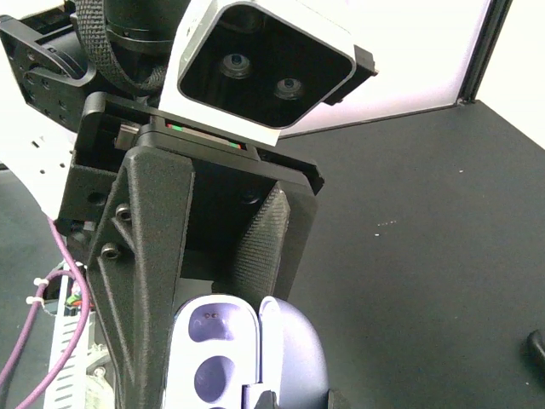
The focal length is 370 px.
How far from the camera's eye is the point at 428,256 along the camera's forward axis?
504mm

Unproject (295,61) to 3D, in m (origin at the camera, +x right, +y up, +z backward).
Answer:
(0.007, 0.042, -0.108)

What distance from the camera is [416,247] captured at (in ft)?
1.70

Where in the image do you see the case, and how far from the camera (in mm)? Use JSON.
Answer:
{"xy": [210, 362], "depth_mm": 116}

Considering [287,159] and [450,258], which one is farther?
[450,258]

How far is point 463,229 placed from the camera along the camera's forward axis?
534mm

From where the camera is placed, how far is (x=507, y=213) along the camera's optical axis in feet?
1.82

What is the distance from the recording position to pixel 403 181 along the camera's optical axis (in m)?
0.61

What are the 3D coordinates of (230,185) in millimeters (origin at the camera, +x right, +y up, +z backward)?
(-14, 7, -130)

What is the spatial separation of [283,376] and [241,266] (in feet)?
0.17

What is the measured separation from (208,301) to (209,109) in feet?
0.21

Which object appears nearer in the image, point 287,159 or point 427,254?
point 287,159

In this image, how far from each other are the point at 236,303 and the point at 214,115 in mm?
64

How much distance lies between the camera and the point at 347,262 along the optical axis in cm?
50.4

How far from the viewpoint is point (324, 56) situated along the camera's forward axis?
0.11m

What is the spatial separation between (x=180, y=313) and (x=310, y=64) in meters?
0.09

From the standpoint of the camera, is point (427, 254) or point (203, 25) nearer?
point (203, 25)

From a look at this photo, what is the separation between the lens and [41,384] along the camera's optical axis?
405mm
